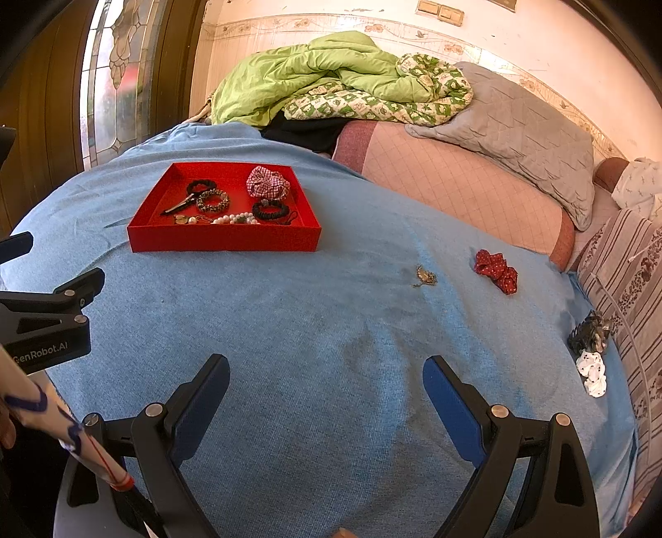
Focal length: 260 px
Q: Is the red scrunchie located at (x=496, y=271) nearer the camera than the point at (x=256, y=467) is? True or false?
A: False.
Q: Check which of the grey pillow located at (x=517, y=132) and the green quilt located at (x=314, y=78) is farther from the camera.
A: The green quilt is deeper.
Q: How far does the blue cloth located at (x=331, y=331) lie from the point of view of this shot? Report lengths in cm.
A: About 22.8 cm.
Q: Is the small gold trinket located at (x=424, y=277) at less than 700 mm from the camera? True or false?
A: True.
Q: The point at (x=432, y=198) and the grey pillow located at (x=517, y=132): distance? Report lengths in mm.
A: 355 mm
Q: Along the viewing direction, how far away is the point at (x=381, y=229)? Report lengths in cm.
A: 40.9 cm or so.
